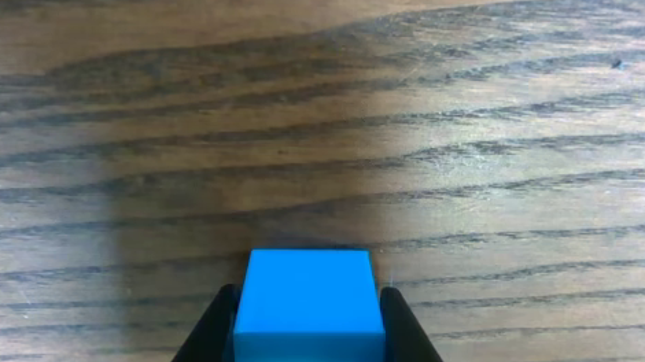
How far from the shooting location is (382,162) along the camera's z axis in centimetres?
9.1

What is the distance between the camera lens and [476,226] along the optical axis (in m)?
0.097

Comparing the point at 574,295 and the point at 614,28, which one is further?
the point at 574,295

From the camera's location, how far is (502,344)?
0.109 m

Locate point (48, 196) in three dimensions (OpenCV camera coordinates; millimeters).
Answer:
(-56, 3, 90)

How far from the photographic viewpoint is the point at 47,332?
10.2 cm

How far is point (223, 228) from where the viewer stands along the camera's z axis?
94mm

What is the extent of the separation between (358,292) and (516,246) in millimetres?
38

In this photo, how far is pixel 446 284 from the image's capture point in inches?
4.01

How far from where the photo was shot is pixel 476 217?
96mm

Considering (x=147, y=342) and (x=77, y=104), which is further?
(x=147, y=342)

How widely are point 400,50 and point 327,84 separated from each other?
0.015 m

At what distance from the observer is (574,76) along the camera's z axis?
8.6 cm

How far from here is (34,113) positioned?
0.274 feet

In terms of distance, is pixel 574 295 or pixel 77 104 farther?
pixel 574 295

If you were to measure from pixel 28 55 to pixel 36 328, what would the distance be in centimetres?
6.2

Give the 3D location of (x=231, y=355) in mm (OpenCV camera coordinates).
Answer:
(-16, 31, 80)

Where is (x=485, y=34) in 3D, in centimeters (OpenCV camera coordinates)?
(3.0, -2.7, 8.3)

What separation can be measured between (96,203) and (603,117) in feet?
0.338

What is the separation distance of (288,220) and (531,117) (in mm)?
52
